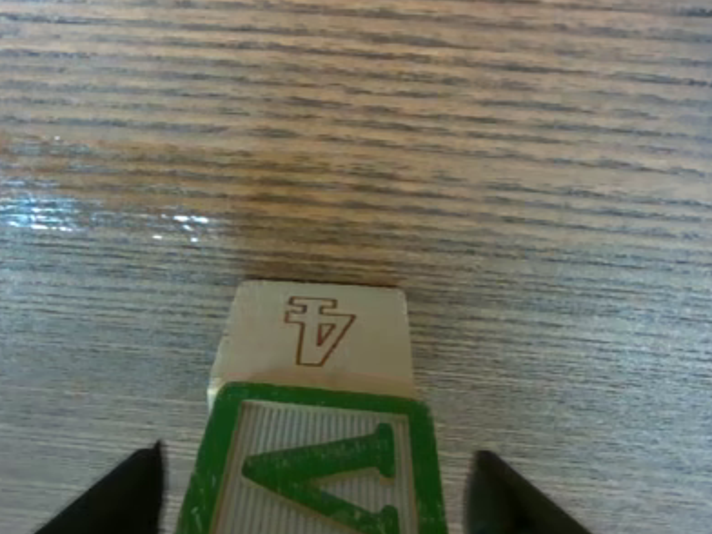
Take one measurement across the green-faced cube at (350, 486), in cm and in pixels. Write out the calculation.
Physical size ≈ 2.9 cm
Opposite edges: (189, 486), (440, 486)
Apparent size = 440 - 189 = 251 px
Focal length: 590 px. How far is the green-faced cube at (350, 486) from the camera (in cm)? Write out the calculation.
Distance = focal length * physical size / apparent size = 590 * 2.9 / 251 = 6.8 cm
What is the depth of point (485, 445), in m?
0.129
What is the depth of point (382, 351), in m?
0.091
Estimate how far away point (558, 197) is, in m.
0.098
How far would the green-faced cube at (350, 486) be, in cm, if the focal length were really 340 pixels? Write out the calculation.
Distance = focal length * physical size / apparent size = 340 * 2.9 / 251 = 3.9 cm
